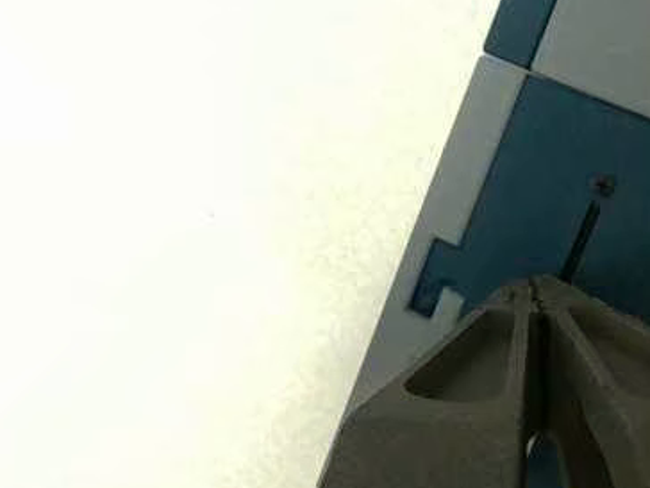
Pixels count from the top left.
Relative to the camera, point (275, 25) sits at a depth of 0.268m.
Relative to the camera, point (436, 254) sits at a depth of 0.156m.
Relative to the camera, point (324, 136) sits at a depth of 0.264m.
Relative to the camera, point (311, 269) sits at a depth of 0.271m.
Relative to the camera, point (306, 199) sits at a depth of 0.269m.
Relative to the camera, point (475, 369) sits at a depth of 0.098m.
